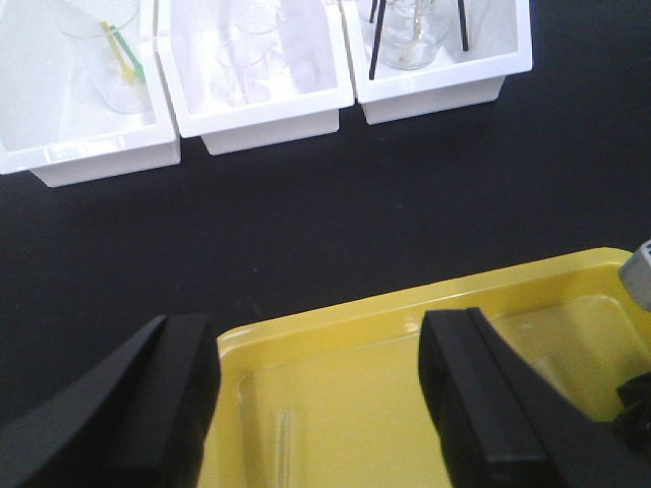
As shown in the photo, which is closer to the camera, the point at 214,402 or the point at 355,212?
the point at 214,402

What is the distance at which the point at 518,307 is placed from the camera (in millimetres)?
367

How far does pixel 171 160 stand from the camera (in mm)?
483

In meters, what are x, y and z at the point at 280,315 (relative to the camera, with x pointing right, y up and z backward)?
(-0.026, -0.073, -0.390)

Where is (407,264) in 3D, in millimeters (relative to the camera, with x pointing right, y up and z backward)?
(75, -34, -405)

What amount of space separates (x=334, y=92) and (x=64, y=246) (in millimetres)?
274

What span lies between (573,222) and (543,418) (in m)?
0.381

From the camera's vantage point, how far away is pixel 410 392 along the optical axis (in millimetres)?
348

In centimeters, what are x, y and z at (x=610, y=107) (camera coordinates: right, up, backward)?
(28.0, 10.9, -47.8)

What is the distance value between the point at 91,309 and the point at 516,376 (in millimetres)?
393

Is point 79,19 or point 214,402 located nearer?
point 214,402

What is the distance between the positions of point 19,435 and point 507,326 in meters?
0.348

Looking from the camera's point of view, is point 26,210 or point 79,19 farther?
point 79,19

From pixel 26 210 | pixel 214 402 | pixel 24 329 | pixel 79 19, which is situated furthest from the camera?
pixel 79 19

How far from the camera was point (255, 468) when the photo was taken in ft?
1.082

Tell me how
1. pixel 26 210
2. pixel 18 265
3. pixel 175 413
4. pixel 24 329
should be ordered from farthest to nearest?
1. pixel 26 210
2. pixel 18 265
3. pixel 24 329
4. pixel 175 413

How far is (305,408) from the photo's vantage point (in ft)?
1.145

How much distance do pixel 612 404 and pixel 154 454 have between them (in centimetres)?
34.7

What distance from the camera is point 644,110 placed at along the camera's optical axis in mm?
473

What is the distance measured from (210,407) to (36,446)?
0.044 m

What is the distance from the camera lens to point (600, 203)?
0.420 meters

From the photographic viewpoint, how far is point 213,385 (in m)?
0.111

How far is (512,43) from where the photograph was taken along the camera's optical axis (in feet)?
1.450
